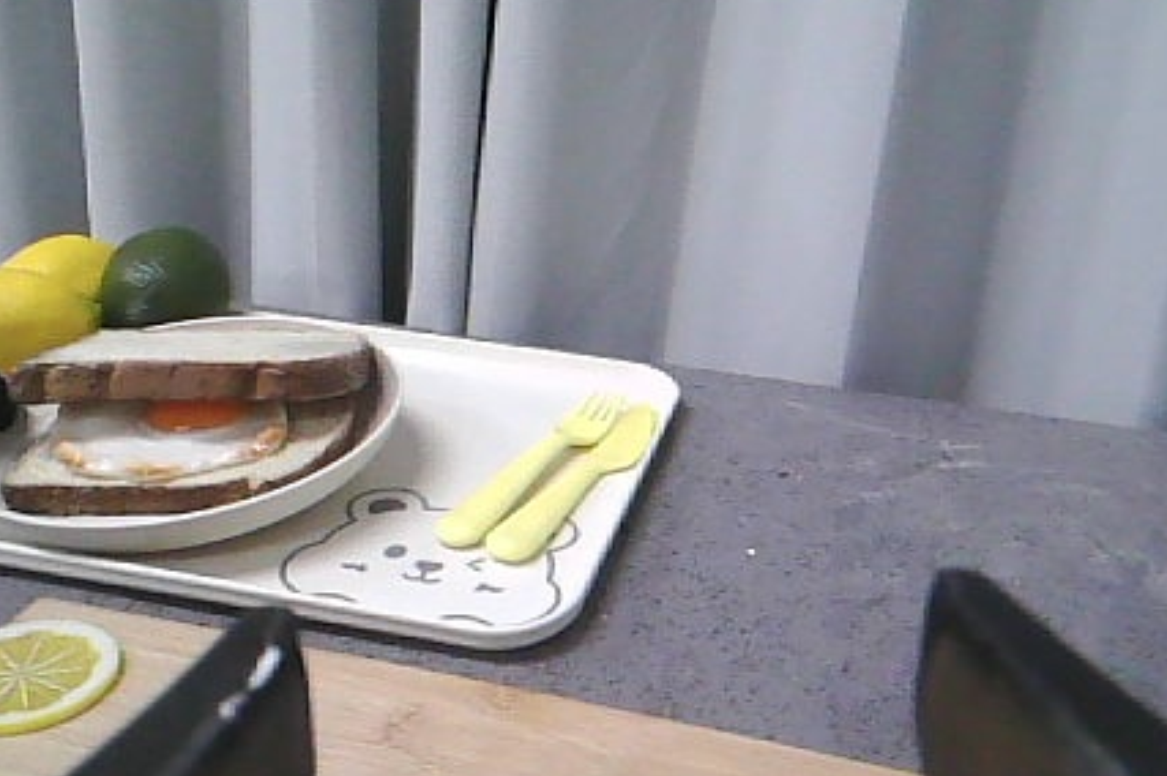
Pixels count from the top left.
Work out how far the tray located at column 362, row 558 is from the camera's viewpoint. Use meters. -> 0.555 m
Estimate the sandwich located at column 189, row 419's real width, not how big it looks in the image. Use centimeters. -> 13.9 cm
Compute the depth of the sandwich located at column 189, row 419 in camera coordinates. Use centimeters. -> 59.5 cm
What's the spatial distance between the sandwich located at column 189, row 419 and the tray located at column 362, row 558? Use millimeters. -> 107 mm
